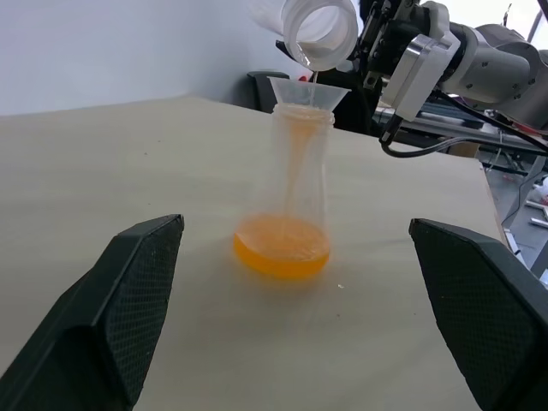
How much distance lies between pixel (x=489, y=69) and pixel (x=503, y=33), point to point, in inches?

2.4in

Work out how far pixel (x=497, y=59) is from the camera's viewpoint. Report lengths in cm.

27.1cm

